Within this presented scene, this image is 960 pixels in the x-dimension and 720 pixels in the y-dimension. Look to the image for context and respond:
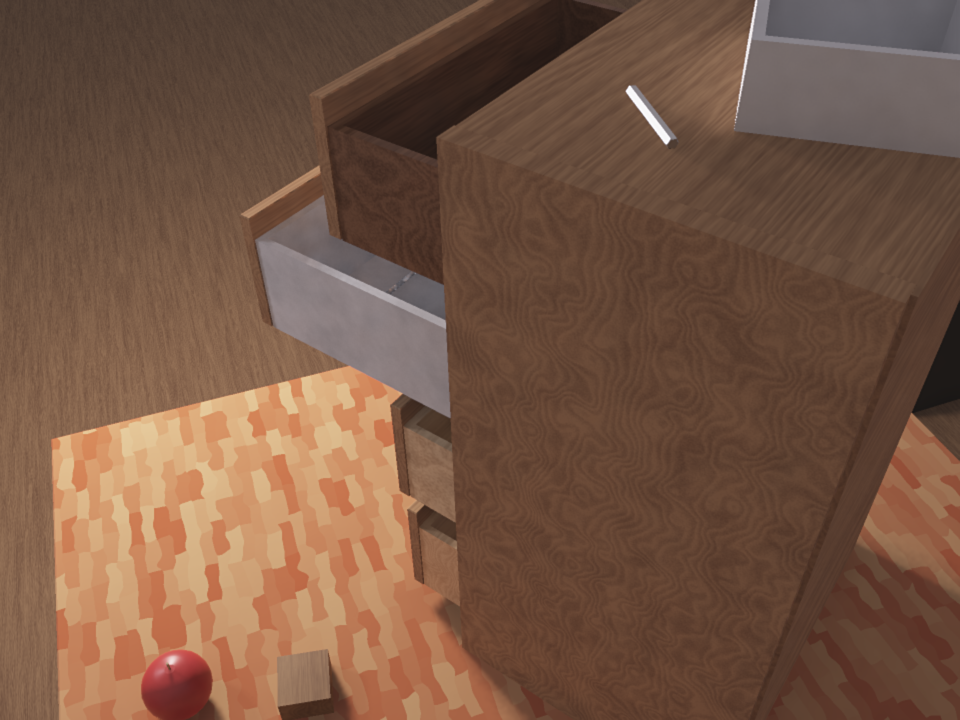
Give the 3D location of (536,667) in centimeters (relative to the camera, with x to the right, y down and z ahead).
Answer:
(5.4, 29.5, 89.5)

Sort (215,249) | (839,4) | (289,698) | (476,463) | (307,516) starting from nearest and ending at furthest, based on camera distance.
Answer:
(839,4), (476,463), (289,698), (307,516), (215,249)

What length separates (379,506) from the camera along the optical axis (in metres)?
1.109

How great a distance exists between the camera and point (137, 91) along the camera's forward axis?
3.757m

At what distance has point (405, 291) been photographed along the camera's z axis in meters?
0.918

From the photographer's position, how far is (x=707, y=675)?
2.388 ft

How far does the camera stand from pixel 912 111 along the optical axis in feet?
1.760

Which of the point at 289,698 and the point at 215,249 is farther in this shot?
the point at 215,249

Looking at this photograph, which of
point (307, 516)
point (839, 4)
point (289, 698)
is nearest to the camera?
point (839, 4)

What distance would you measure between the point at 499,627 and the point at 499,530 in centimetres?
15.1

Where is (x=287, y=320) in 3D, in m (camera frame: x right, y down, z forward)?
(-0.178, -0.037, 0.863)

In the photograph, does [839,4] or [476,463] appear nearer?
[839,4]

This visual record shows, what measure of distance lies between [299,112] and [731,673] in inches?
128.34

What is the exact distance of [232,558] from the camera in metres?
1.057

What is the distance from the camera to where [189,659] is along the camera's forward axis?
2.957ft

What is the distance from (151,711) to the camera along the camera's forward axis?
886 mm

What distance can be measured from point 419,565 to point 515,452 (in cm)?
32.1

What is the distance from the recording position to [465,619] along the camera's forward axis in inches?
36.53

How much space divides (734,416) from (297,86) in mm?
3525

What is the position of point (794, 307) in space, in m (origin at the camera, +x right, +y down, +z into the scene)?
(0.164, -0.027, 0.486)

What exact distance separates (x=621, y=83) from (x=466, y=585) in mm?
490

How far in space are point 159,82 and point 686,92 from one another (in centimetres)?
364.3

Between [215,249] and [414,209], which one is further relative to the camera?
[215,249]
